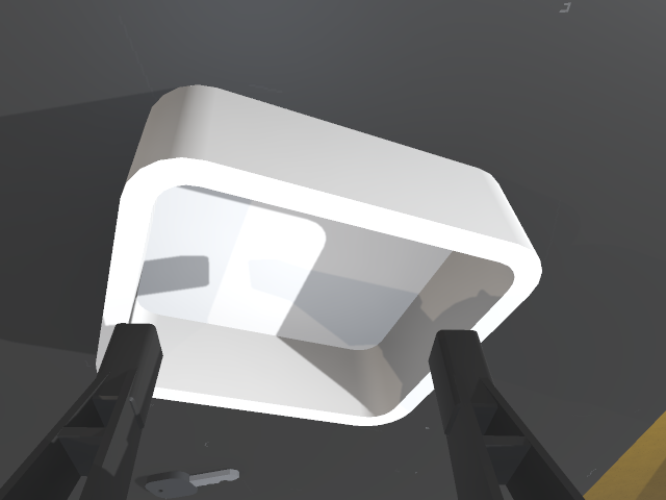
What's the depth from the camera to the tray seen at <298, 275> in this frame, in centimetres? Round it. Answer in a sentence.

Relative to the camera, the tray seen at <298, 275> sits at a depth of 16 cm.

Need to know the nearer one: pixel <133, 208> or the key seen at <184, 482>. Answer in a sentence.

Comparing pixel <133, 208> and the key seen at <184, 482>, the smaller distance from the camera belongs to pixel <133, 208>.

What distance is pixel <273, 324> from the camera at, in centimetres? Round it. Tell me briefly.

Measured from the camera, pixel <273, 324> is 17 cm away.

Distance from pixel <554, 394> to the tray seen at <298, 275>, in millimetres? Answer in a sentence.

The estimated distance from pixel <554, 394> to the tray seen at <298, 275> is 140 mm.

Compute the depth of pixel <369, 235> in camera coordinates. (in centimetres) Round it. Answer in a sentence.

From where the picture was taken, pixel <369, 235> is about 15 cm away.

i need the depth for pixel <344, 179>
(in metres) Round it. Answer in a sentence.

In this image, the depth of pixel <344, 179> is roughly 0.11 m.

